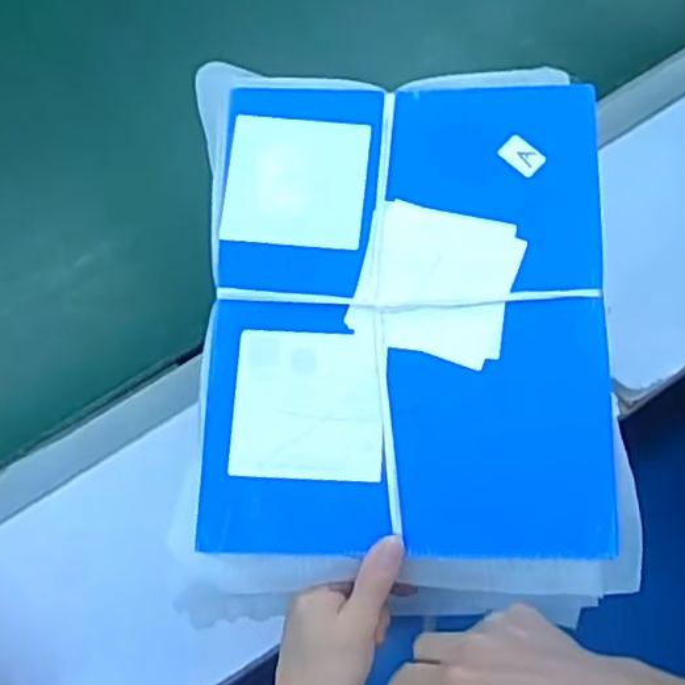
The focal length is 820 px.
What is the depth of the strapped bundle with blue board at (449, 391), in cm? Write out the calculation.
Opposite edges: (442, 76), (442, 617)
True span ≈ 37.4 cm
Apparent span = 617 - 76 = 541 px
Distance from the camera = focal length × true span / apparent span = 820 × 37.4 / 541 = 56.7 cm
